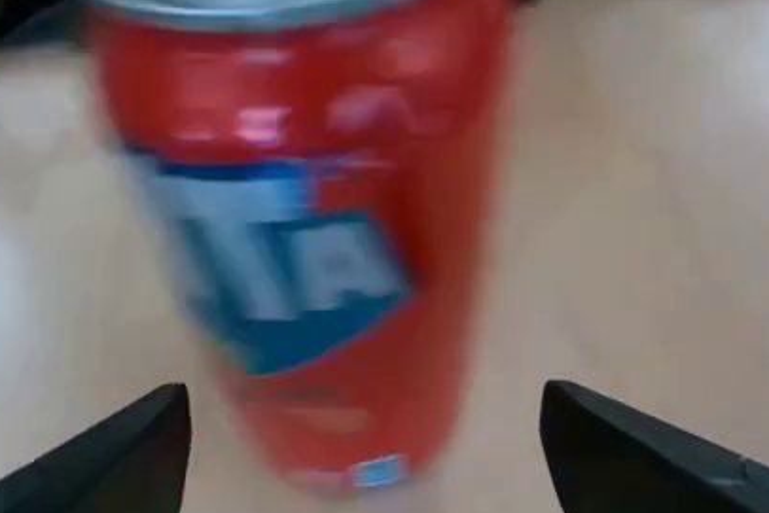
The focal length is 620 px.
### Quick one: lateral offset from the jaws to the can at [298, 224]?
left: 0.011 meters

